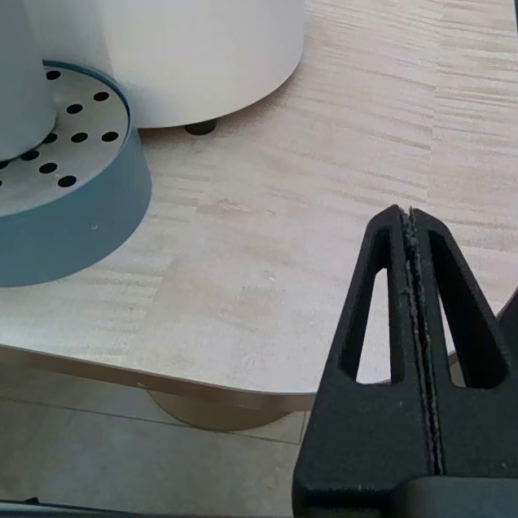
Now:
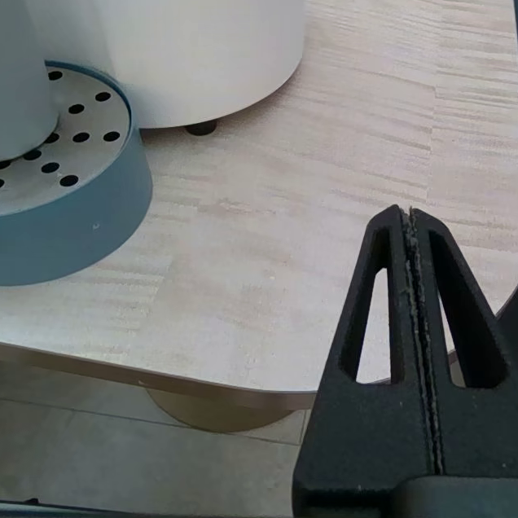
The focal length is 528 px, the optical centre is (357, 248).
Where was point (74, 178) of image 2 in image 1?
[72, 179]
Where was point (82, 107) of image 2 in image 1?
[80, 106]
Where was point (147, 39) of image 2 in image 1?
[146, 38]
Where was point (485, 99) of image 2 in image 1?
[486, 99]
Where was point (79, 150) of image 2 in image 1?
[77, 150]
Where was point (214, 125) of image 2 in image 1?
[213, 124]
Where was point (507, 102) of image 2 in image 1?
[507, 101]
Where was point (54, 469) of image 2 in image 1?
[53, 468]
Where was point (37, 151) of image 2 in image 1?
[34, 151]
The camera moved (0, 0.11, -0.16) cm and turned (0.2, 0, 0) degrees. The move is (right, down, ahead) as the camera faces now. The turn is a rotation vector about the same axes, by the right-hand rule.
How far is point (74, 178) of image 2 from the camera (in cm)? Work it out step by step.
Match in image 1: (72, 179)
Lens distortion: small
Without the rotation = (72, 179) rotated by (-0.2, 0, 0) degrees = (72, 181)
Shift in y = 181 − 178 = 3 px, too small to triangulate
Depth ≈ 24.1 cm
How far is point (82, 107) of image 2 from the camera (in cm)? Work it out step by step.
Match in image 1: (80, 106)
Lens distortion: small
Without the rotation = (80, 106) rotated by (-0.2, 0, 0) degrees = (80, 108)
Shift in x = 80 − 82 = -2 px, too small to triangulate
Depth ≈ 27.4 cm
